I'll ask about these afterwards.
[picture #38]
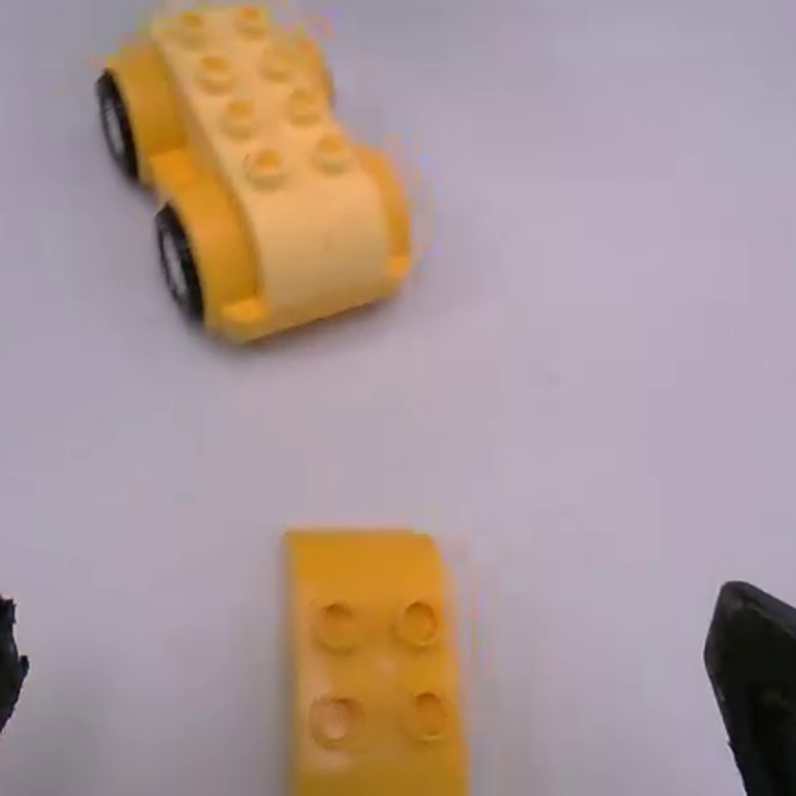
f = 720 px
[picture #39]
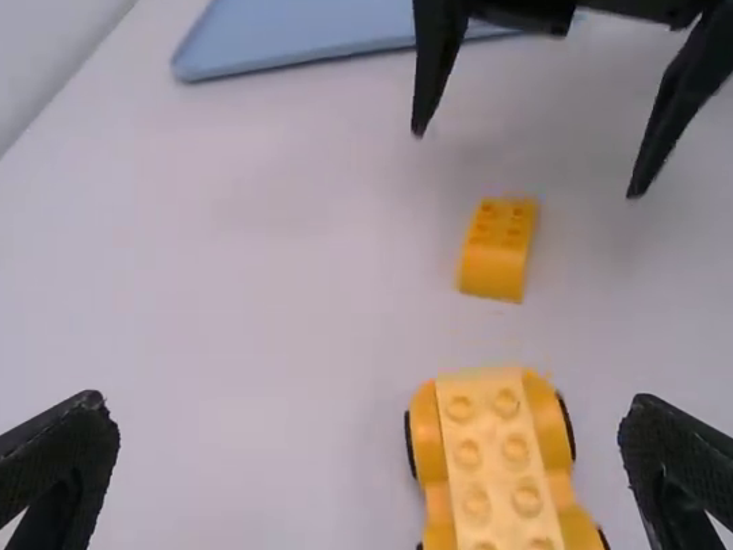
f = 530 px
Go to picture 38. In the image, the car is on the left.
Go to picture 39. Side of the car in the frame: right.
